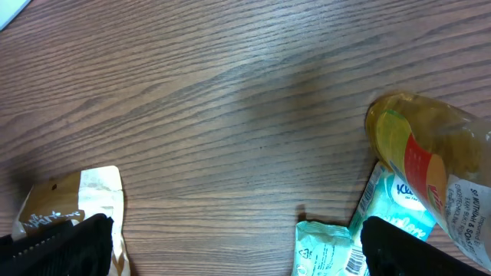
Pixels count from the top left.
Query: Up-down offset from the TCP line to the bottle, per the wrist camera?
Result: 22 mm up.
Query: Up-down offset from the TCP line to the white printed label located at (468, 208), per the wrist camera?
Result: 11 mm up.
Query: What's the lateral misalignment of the snack bag located at (79, 195) relative to the jaws?
Result: 188 mm to the left.
Query: Sideways distance, fingertips to the white printed label located at (468, 208)?
Result: 81 mm to the right.
Query: How far must the arm move sideways so the gripper is aligned with the bottle?
Result: 88 mm to the right.
Query: Quick check: fingertips to the bottle, along the approach axis, how far?
Result: 34 mm.
